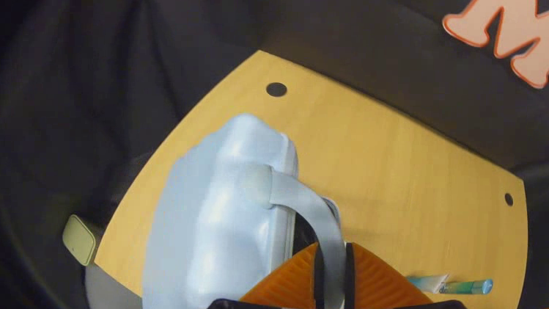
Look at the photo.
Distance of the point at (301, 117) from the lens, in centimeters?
~52.4cm
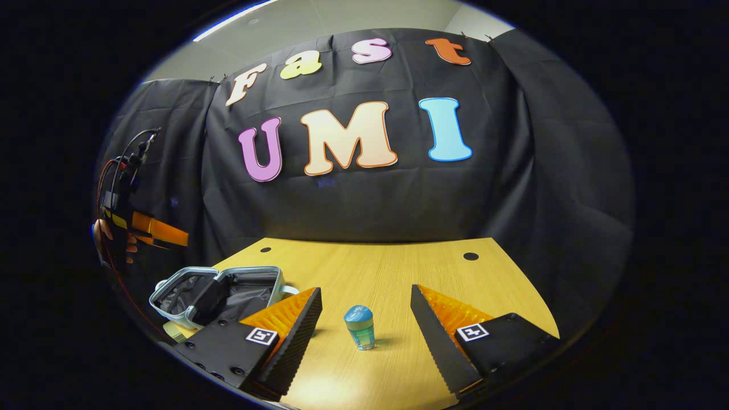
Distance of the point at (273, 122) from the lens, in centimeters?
~70.2cm
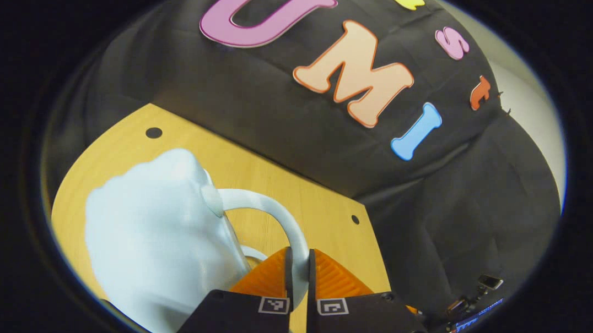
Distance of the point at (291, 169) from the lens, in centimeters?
~63.1cm
